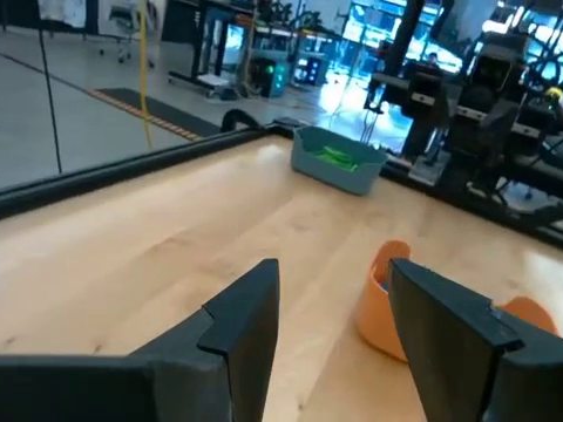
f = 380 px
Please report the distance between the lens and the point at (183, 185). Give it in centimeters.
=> 48.4 centimeters
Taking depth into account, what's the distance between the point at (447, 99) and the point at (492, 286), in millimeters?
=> 247 millimeters
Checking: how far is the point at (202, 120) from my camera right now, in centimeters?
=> 355.9 centimeters
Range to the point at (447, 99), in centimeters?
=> 49.0 centimeters
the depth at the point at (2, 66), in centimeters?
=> 354.0 centimeters
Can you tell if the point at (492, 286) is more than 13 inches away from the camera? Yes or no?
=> yes
